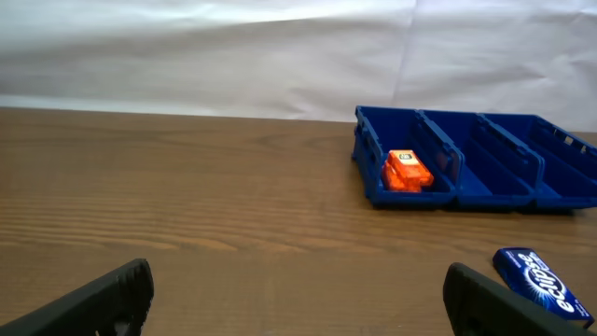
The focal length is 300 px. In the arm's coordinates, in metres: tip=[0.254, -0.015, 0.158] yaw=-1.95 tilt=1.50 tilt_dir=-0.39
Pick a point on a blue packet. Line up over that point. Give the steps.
Blue packet: at (543, 278)
Spot straight below the gripper: below the picture
Error right in the picture ~ 0.231 m
Error up in the picture ~ 0.133 m
Picture right, in the arm's axes = (cos(yaw), sin(yaw)) = (cos(-1.95), sin(-1.95)) = (-0.370, -0.929)
Picture up, in the arm's axes = (-sin(yaw), cos(yaw)) = (0.929, -0.370)
Move = error right * picture right + error up * picture up = 0.231 * (-0.370, -0.929) + 0.133 * (0.929, -0.370) = (0.038, -0.264) m
New position = tip + move = (0.254, -0.015) + (0.038, -0.264) = (0.292, -0.279) m
Length of the move = sqrt(0.038**2 + (-0.264)**2) = 0.267 m
Lined up to begin with (within 0.02 m)? 0.267 >= 0.02, so no
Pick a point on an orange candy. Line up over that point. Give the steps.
Orange candy: at (408, 172)
Spot straight below the gripper: below the picture
Error right in the picture ~ 0.138 m
Error up in the picture ~ 0.268 m
Picture right, in the arm's axes = (cos(yaw), sin(yaw)) = (cos(-1.95), sin(-1.95)) = (-0.370, -0.929)
Picture up, in the arm's axes = (-sin(yaw), cos(yaw)) = (0.929, -0.370)
Move = error right * picture right + error up * picture up = 0.138 * (-0.370, -0.929) + 0.268 * (0.929, -0.370) = (0.198, -0.227) m
New position = tip + move = (0.254, -0.015) + (0.198, -0.227) = (0.452, -0.242) m
Length of the move = sqrt(0.198**2 + (-0.227)**2) = 0.301 m
Lined up to begin with (within 0.02 m)? 0.301 >= 0.02, so no
